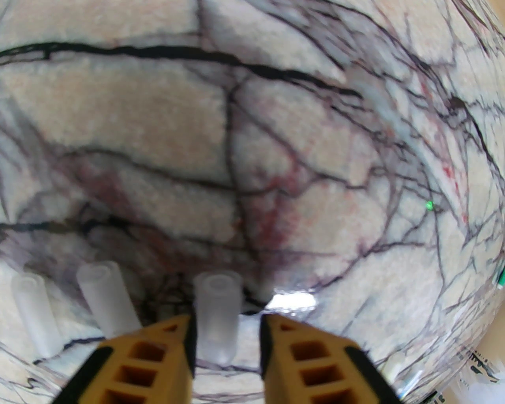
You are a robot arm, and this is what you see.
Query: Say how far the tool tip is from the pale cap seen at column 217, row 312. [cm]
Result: 1.3 centimeters.
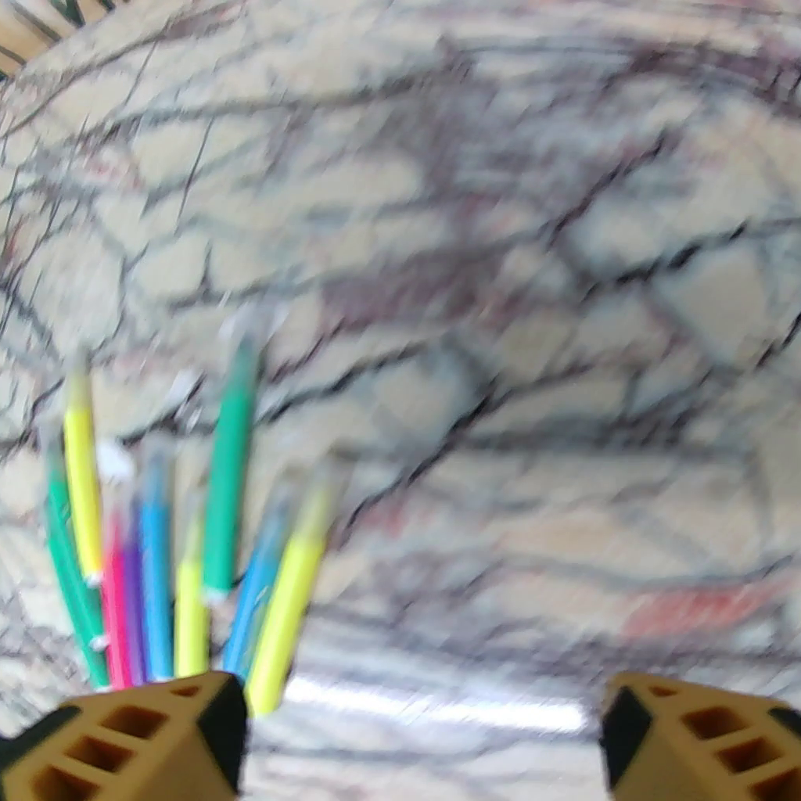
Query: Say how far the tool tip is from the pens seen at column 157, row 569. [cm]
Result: 19.2 centimeters.
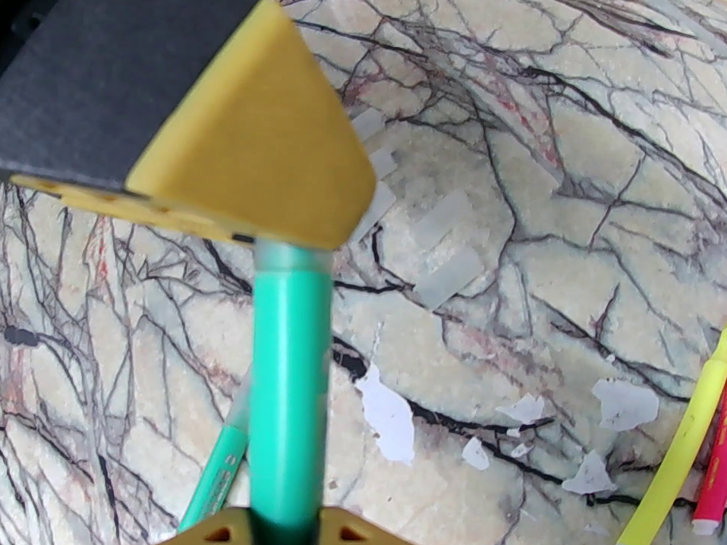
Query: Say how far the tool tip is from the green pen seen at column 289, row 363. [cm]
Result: 3.0 centimeters.
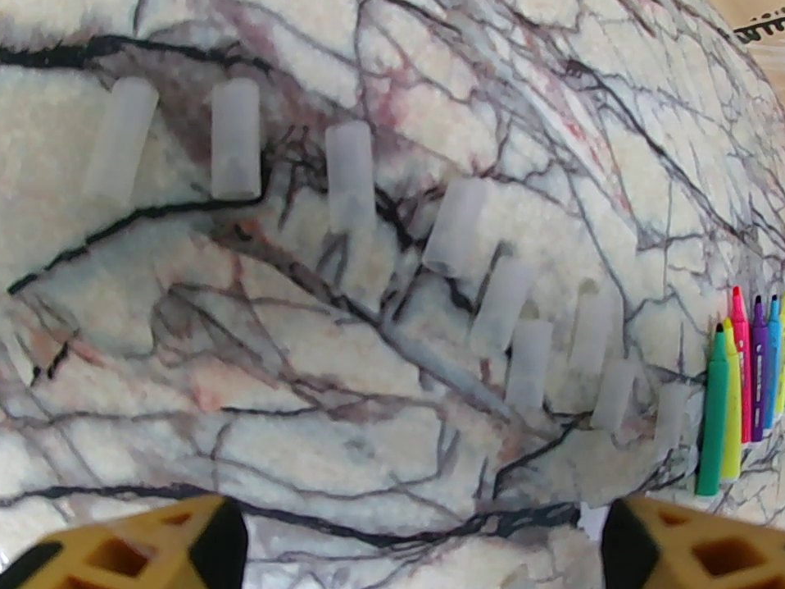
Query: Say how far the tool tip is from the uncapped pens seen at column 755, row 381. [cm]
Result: 38.3 centimeters.
